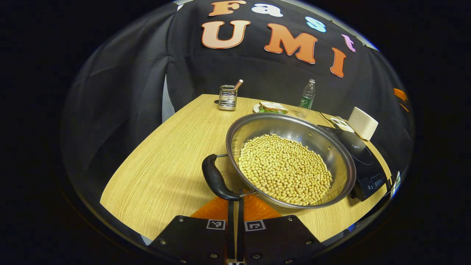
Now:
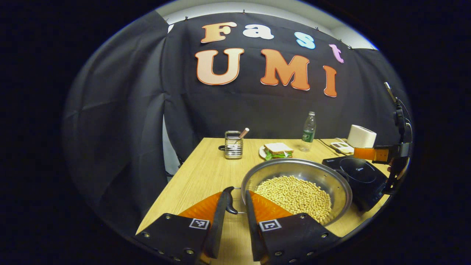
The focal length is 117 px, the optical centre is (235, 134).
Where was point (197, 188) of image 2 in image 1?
[183, 130]
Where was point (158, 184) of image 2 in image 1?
hidden
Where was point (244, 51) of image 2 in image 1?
[250, 23]
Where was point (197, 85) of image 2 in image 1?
[202, 49]
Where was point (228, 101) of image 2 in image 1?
[230, 63]
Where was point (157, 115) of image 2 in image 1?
[159, 75]
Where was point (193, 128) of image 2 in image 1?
[194, 87]
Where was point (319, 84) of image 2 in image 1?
[325, 61]
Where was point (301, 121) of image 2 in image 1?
[301, 88]
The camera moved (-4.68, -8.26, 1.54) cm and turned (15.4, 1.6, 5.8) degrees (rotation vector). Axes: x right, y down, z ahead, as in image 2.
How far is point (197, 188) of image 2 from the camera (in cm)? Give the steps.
Match in image 1: (183, 130)
Lens distortion: too large to triangulate
Depth ≈ 27.8 cm
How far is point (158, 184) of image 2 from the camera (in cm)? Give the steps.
Match in image 1: hidden, so can't triangulate
Depth ≈ 58.0 cm
